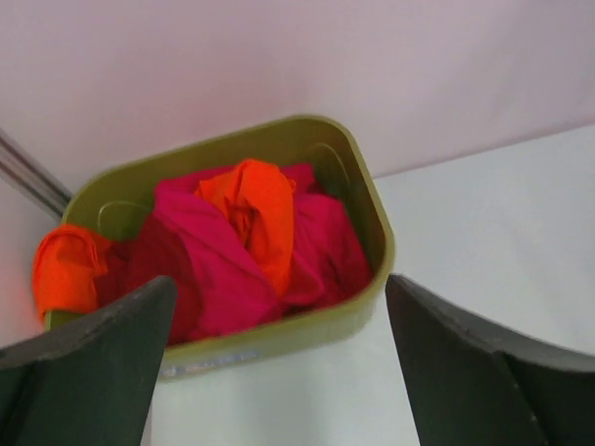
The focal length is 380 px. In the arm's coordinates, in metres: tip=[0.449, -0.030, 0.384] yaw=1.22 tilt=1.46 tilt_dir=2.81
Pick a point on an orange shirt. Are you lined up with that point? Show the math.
Orange shirt: pixel (261, 207)
Where the gripper would land if lowered vertically: (348, 417)
Offset right in the image ≈ -0.060 m
Offset up in the image ≈ 0.181 m
Image right, in the arm's axes = (cos(yaw), sin(yaw)) = (cos(1.22), sin(1.22)) = (0.344, 0.939)
Image up, in the arm's axes = (-sin(yaw), cos(yaw)) = (-0.939, 0.344)
Move = offset right * image right + offset up * image up = -0.060 * (0.344, 0.939) + 0.181 * (-0.939, 0.344) = (-0.191, 0.006) m
Target = tip + move = (0.449, -0.030) + (-0.191, 0.006) = (0.258, -0.024) m
Length of the move = sqrt((-0.191)^2 + 0.006^2) = 0.191 m
Lined up (within 0.02 m)? 0.191 >= 0.02, so no
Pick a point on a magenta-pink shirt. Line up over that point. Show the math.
Magenta-pink shirt: pixel (212, 275)
Where the gripper would land if lowered vertically: (348, 417)
Offset right in the image ≈ -0.123 m
Offset up in the image ≈ 0.127 m
Image right, in the arm's axes = (cos(yaw), sin(yaw)) = (cos(1.22), sin(1.22)) = (0.344, 0.939)
Image up, in the arm's axes = (-sin(yaw), cos(yaw)) = (-0.939, 0.344)
Move = offset right * image right + offset up * image up = -0.123 * (0.344, 0.939) + 0.127 * (-0.939, 0.344) = (-0.162, -0.072) m
Target = tip + move = (0.449, -0.030) + (-0.162, -0.072) = (0.287, -0.102) m
Length of the move = sqrt((-0.162)^2 + (-0.072)^2) = 0.177 m
Lined up before moving (within 0.02 m)? 0.177 >= 0.02, so no
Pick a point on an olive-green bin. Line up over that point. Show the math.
Olive-green bin: pixel (291, 328)
Where the gripper would land if lowered vertically: (348, 417)
Offset right in the image ≈ -0.035 m
Offset up in the image ≈ 0.057 m
Image right, in the arm's axes = (cos(yaw), sin(yaw)) = (cos(1.22), sin(1.22)) = (0.344, 0.939)
Image up, in the arm's axes = (-sin(yaw), cos(yaw)) = (-0.939, 0.344)
Move = offset right * image right + offset up * image up = -0.035 * (0.344, 0.939) + 0.057 * (-0.939, 0.344) = (-0.066, -0.013) m
Target = tip + move = (0.449, -0.030) + (-0.066, -0.013) = (0.383, -0.043) m
Length of the move = sqrt((-0.066)^2 + (-0.013)^2) = 0.067 m
Lined up before moving (within 0.02 m)? 0.067 >= 0.02, so no
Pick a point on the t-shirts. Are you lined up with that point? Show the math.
T-shirts: pixel (240, 247)
Where the gripper would land if lowered vertically: (348, 417)
Offset right in the image ≈ -0.092 m
Offset up in the image ≈ 0.157 m
Image right, in the arm's axes = (cos(yaw), sin(yaw)) = (cos(1.22), sin(1.22)) = (0.344, 0.939)
Image up, in the arm's axes = (-sin(yaw), cos(yaw)) = (-0.939, 0.344)
Move = offset right * image right + offset up * image up = -0.092 * (0.344, 0.939) + 0.157 * (-0.939, 0.344) = (-0.179, -0.032) m
Target = tip + move = (0.449, -0.030) + (-0.179, -0.032) = (0.270, -0.062) m
Length of the move = sqrt((-0.179)^2 + (-0.032)^2) = 0.182 m
Lined up (within 0.02 m)? 0.182 >= 0.02, so no
